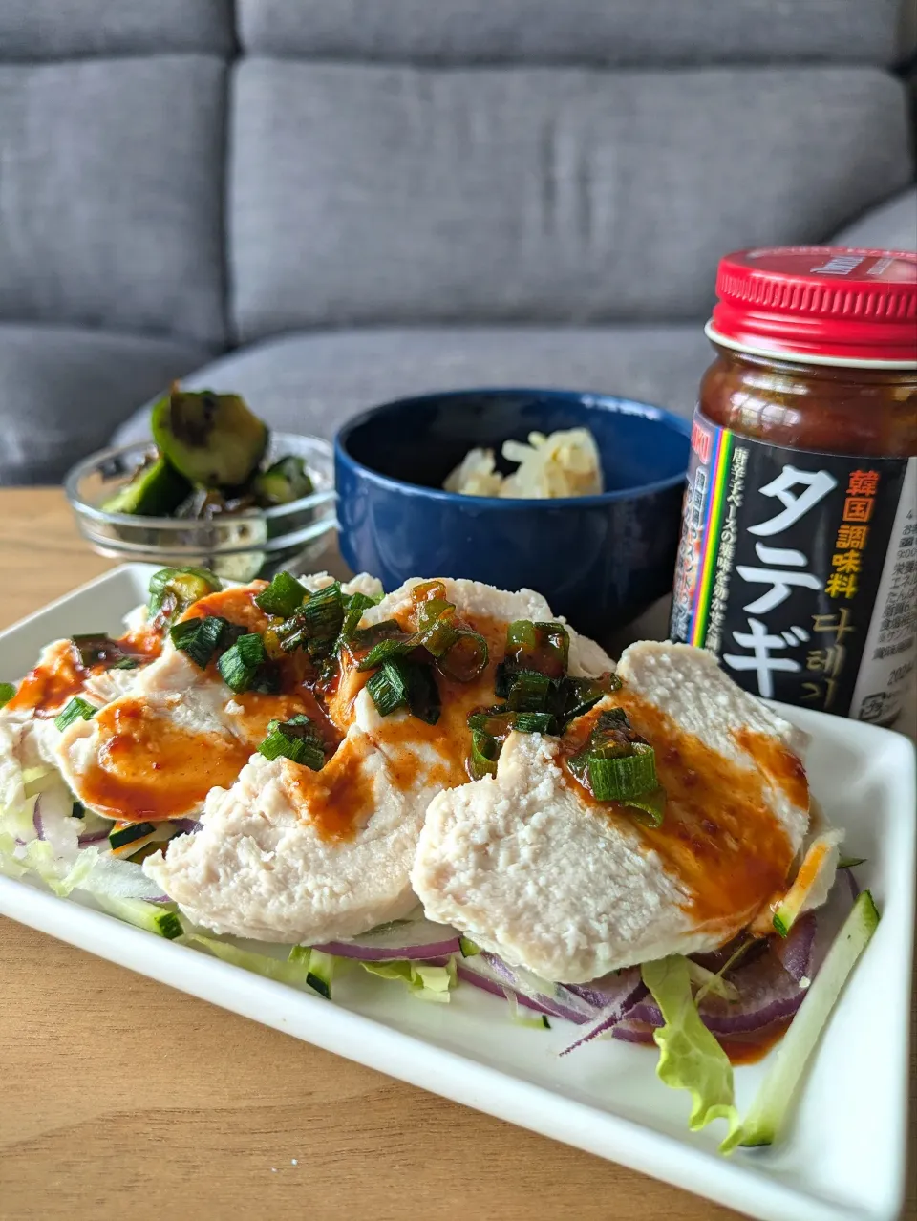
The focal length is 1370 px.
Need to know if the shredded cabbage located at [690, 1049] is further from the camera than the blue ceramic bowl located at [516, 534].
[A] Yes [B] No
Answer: B
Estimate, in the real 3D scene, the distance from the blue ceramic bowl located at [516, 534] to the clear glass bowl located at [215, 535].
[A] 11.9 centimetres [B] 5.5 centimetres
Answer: A
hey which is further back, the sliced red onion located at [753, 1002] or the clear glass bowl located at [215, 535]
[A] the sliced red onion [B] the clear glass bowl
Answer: B
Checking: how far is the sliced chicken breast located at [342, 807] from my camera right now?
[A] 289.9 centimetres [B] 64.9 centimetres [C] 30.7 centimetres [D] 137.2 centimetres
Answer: C
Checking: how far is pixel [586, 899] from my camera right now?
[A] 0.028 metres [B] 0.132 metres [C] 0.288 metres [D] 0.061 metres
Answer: C
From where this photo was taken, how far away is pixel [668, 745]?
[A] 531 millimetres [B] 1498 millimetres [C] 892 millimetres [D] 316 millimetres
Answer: D
